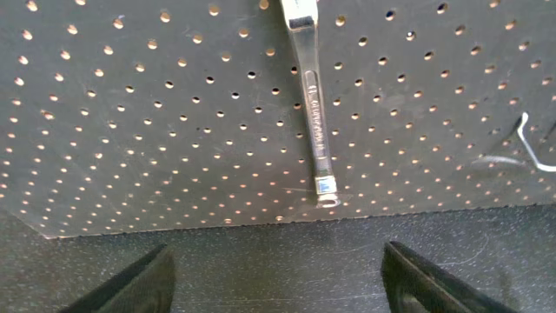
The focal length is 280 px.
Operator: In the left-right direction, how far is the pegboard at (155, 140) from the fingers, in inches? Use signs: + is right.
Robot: -3.7
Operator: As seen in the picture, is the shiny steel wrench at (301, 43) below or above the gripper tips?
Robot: Above
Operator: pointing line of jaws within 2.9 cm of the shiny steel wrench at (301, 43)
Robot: No
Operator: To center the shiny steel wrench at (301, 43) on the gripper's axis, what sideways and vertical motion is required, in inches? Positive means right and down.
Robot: (0.4, -2.4)
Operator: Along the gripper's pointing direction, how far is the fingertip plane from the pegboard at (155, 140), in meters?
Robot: 0.114
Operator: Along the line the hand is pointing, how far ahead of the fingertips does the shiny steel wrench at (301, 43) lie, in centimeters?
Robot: 9.2
